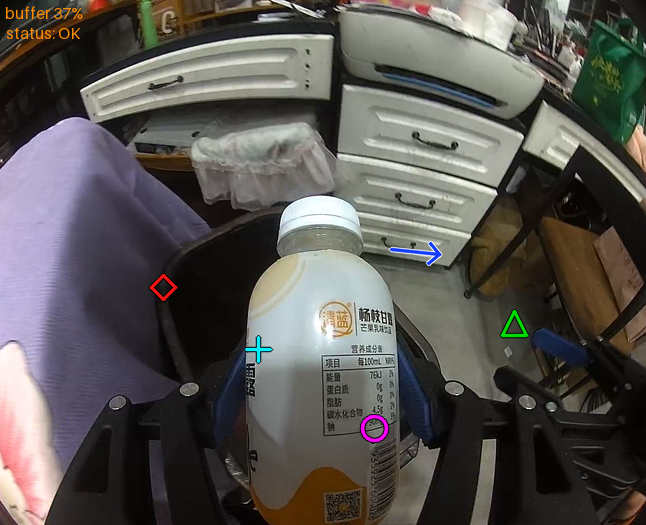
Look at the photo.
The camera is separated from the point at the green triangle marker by 31.3 inches.
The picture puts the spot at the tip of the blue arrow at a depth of 31.5 inches.
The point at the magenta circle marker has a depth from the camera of 2.8 inches.
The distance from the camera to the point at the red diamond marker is 9.5 inches.
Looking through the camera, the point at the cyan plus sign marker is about 3.4 inches away.
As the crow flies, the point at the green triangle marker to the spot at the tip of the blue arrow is 17.1 inches.
